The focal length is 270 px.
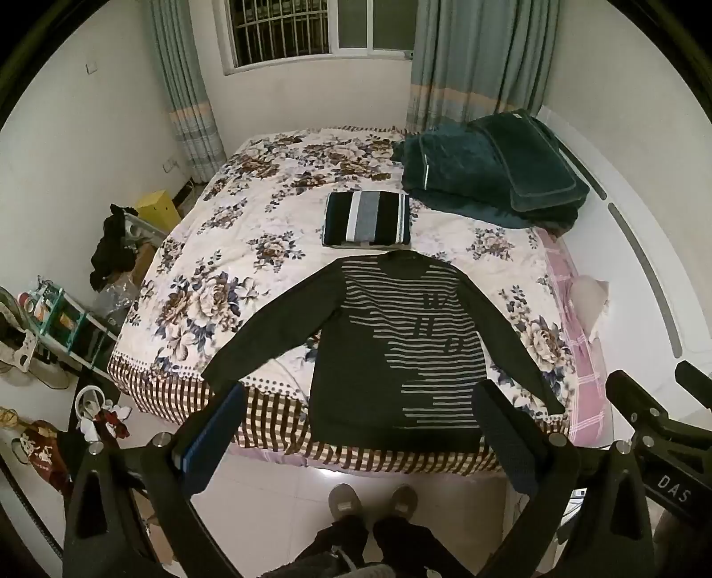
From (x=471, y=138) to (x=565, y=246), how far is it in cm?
67.6

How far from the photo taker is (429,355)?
0.729 meters

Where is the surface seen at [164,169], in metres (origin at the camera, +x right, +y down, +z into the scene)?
(-1.595, -1.077, 1.620)

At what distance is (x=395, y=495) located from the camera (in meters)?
0.859

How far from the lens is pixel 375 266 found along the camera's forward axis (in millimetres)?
888

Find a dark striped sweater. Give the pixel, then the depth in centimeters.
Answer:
(392, 351), 73.7 centimeters

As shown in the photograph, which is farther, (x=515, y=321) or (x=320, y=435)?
(x=515, y=321)

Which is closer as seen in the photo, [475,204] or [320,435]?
[320,435]

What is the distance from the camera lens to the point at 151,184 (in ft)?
5.014

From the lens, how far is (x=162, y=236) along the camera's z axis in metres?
1.439

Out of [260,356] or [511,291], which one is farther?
[511,291]

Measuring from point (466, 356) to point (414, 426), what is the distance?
0.250 metres

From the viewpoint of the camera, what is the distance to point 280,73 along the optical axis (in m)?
1.330

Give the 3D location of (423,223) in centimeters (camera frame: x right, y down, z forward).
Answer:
(25.5, -29.9, 101.2)

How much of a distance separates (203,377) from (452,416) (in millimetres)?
690

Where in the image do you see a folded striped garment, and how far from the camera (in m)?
(366, 218), 0.900 m

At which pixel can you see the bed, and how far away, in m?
[213,248], 0.937 m

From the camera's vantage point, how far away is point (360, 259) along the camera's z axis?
898 mm

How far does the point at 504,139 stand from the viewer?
0.973 metres

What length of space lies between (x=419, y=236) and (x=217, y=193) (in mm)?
1001

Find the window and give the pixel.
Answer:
(311, 31)
